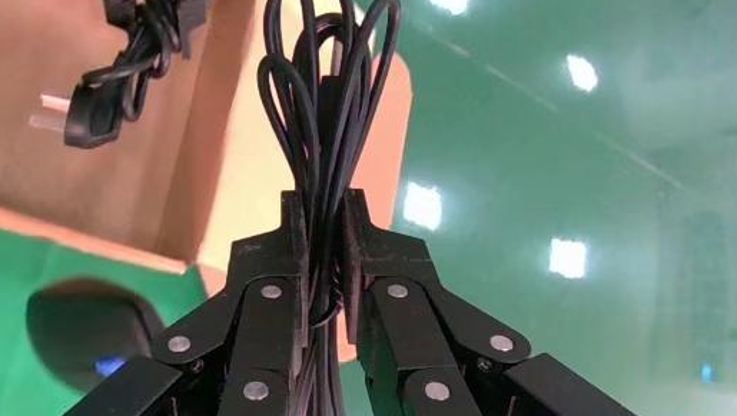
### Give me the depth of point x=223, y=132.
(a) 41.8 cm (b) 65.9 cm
(a)

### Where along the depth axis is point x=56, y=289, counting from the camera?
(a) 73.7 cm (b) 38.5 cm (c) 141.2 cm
(b)

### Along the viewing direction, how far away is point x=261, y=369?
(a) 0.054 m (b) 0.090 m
(b)

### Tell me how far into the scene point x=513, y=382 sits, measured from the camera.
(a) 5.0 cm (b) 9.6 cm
(b)

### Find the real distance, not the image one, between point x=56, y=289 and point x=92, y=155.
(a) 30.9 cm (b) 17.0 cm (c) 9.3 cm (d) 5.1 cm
(c)

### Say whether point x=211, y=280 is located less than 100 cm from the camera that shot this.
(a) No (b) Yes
(b)

